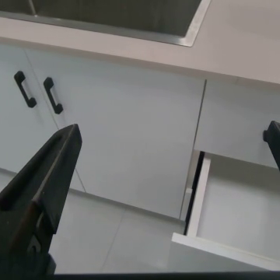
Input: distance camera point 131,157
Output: 737mm
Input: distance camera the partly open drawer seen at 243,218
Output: 683mm
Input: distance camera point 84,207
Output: 1106mm
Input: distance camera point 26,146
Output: 881mm
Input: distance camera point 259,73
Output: 427mm
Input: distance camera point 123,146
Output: 708mm
